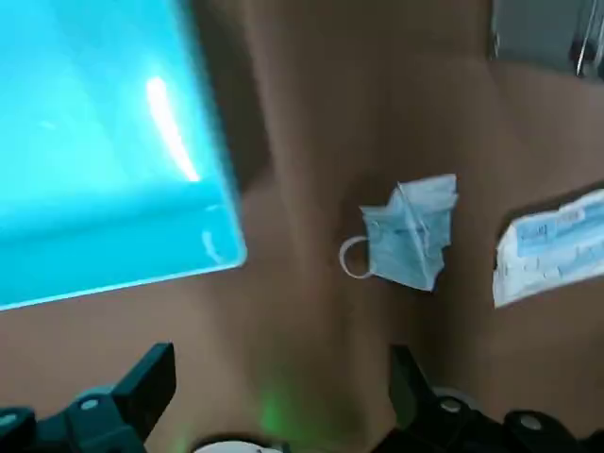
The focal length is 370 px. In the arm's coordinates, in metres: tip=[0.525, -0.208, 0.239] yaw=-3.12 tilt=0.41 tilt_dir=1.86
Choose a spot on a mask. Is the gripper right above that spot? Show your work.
Mask: at (408, 236)
Spot straight below the gripper: (269, 161)
Offset right in the picture ~ 0.144 m
Offset up in the picture ~ -0.084 m
Picture right, in the arm's axes = (cos(yaw), sin(yaw)) = (cos(-3.12), sin(-3.12)) = (-1.000, -0.022)
Picture up, in the arm's axes = (-sin(yaw), cos(yaw)) = (0.022, -1.000)
Move = offset right * picture right + offset up * picture up = 0.144 * (-1.000, -0.022) + (-0.084) * (0.022, -1.000) = (-0.146, 0.081) m
Target = tip + move = (0.525, -0.208) + (-0.146, 0.081) = (0.379, -0.127) m
Distance to move = sqrt((-0.146)**2 + 0.081**2) = 0.167 m
Lined up (within 0.02 m)? 0.167 >= 0.02, so no
